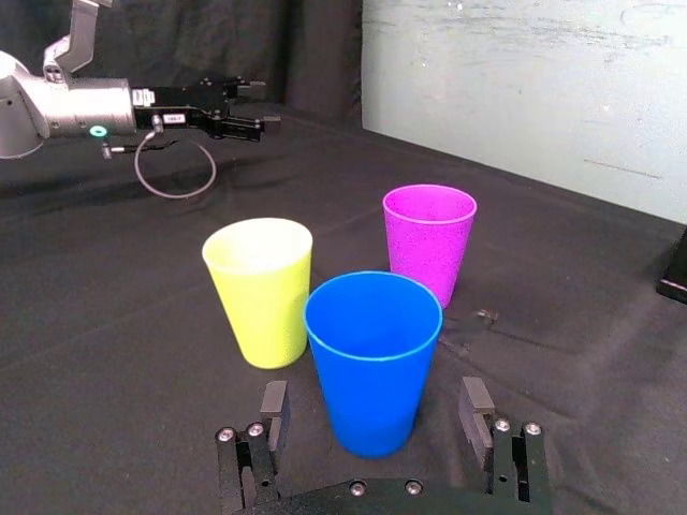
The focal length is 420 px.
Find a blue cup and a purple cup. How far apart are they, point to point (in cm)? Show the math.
Blue cup: at (373, 322), depth ≈ 23.4 cm
Purple cup: at (440, 211), depth ≈ 32.3 cm
Offset in the image plane ≈ 9.2 cm
Depth offset = 32.3 - 23.4 = 8.9 cm
Total distance = √(offset in the image plane² + depth offset²) = √(9.2² + 8.9²) = 12.8 cm
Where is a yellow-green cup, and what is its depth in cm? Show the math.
Pixel: (256, 258)
Edge pixels: (257, 219), (257, 366)
Span in pixels = 366 - 219 = 147 px
Physical span ≈ 9.4 cm
Distance = focal length × physical span / span in pixels = 420 × 9.4 / 147 = 26.9 cm
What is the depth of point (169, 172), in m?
0.580
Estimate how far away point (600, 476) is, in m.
0.208
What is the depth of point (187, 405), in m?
0.250
